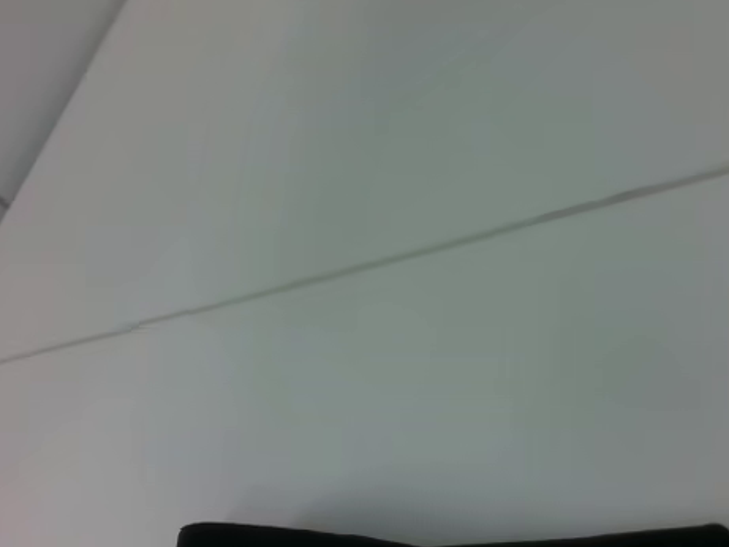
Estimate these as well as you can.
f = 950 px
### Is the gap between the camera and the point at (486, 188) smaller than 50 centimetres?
Yes

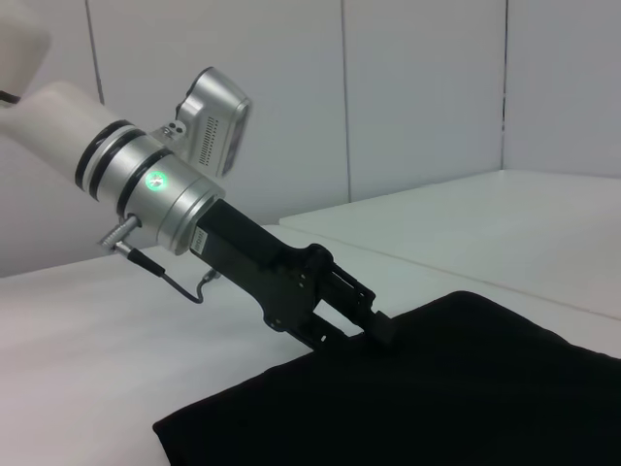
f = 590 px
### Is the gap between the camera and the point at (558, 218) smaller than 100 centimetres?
Yes

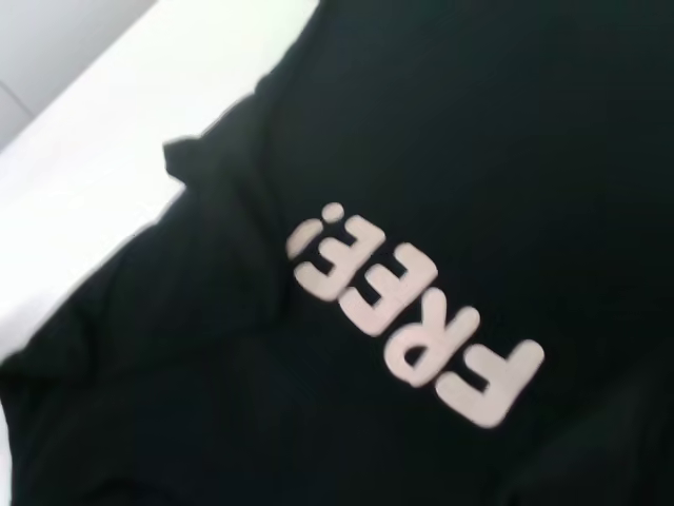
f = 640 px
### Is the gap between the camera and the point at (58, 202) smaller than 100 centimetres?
Yes

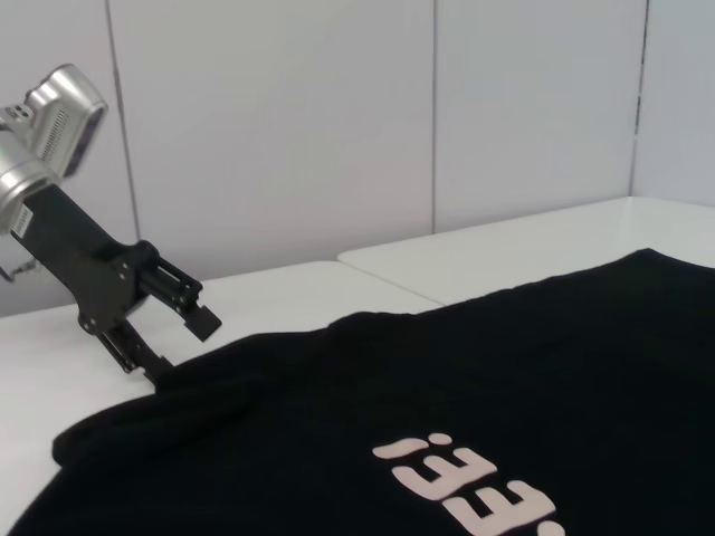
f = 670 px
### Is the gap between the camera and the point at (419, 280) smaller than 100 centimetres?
Yes

